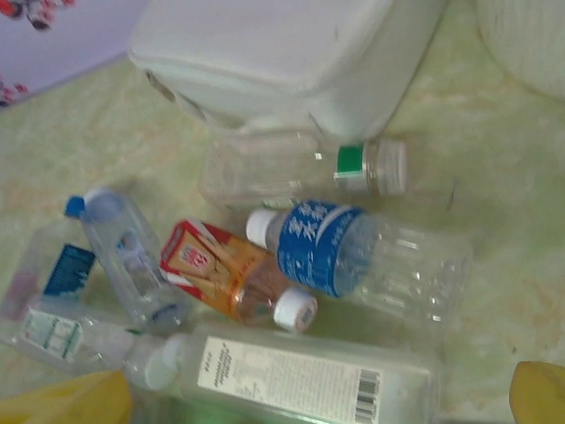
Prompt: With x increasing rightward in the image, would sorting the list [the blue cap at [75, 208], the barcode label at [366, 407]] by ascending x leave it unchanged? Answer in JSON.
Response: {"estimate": "yes"}

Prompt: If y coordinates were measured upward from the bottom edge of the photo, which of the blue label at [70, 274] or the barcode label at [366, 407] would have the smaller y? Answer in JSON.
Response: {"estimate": "the barcode label"}

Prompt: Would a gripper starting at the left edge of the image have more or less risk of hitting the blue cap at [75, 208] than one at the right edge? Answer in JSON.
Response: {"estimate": "more"}

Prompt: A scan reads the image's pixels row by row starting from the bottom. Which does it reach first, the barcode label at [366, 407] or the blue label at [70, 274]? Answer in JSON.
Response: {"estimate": "the barcode label"}

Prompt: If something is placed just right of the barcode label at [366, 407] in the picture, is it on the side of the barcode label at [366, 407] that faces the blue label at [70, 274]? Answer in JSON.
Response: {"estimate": "no"}

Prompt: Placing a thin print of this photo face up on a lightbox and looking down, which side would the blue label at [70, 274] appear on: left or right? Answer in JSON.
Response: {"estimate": "left"}

